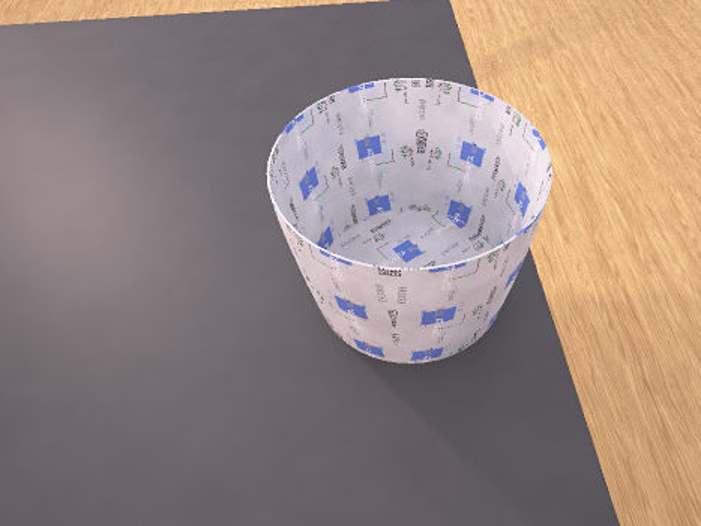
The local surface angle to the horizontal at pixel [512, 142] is 85°.
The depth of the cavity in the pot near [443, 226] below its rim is 0.179 meters.
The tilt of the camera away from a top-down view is 39°.
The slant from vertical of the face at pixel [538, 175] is 4°.
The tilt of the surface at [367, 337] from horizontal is 82°.
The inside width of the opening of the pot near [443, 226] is 0.254 meters.
